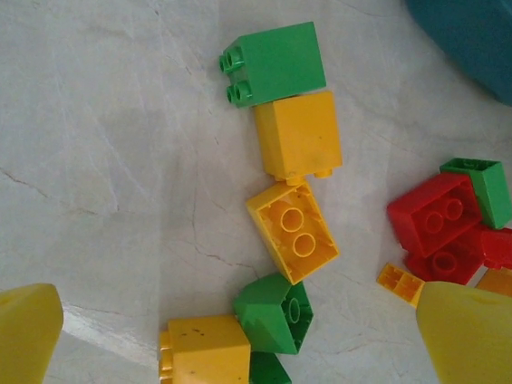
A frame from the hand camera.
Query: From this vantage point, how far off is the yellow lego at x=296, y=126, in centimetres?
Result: 17.1cm
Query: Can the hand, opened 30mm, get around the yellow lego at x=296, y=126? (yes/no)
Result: no
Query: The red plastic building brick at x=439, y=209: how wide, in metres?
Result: 0.037m
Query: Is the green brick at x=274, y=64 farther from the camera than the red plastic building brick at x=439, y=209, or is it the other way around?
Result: the red plastic building brick
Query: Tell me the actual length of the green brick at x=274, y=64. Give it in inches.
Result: 1.8in
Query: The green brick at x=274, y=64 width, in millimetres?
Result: 31mm
